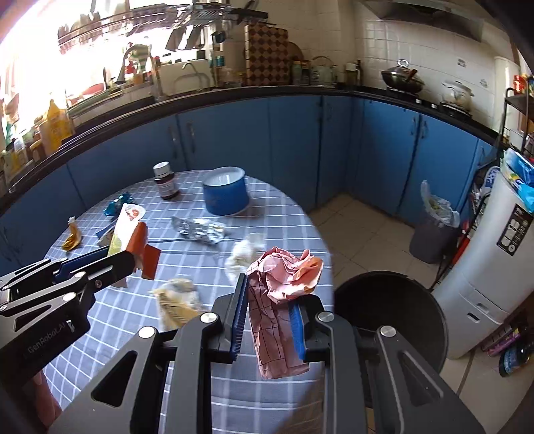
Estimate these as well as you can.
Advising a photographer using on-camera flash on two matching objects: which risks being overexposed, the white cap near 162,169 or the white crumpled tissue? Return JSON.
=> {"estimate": "the white crumpled tissue"}
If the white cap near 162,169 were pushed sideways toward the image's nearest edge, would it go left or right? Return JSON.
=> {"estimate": "left"}
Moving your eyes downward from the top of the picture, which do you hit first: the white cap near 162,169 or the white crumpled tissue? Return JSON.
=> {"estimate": "the white cap"}
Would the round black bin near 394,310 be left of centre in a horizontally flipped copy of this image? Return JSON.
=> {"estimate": "yes"}
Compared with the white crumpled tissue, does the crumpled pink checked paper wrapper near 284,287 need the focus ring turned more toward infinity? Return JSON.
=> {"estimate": "no"}
